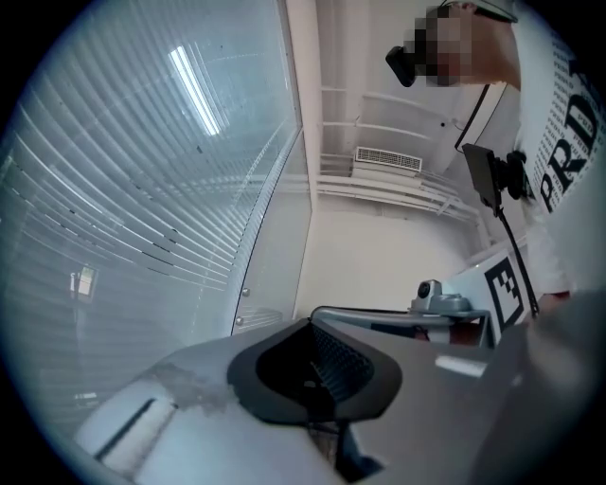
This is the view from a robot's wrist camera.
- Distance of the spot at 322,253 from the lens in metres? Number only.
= 1.92
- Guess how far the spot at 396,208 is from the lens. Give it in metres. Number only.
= 2.23
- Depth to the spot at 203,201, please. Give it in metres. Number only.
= 0.29
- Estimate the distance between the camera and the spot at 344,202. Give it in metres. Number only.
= 2.26
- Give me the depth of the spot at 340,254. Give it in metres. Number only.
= 1.92
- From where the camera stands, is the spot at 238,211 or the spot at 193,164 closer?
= spot at 193,164
